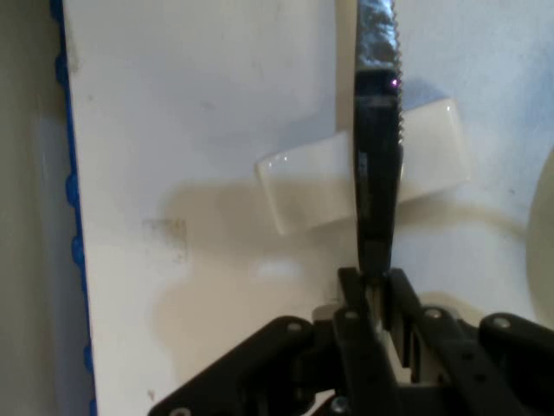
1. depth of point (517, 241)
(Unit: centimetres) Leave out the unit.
19.9
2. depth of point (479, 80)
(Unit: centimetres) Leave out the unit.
19.4
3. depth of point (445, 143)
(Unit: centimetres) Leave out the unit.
18.5
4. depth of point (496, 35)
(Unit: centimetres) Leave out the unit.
19.1
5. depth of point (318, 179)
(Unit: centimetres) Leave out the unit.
19.6
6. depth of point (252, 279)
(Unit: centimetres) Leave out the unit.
21.9
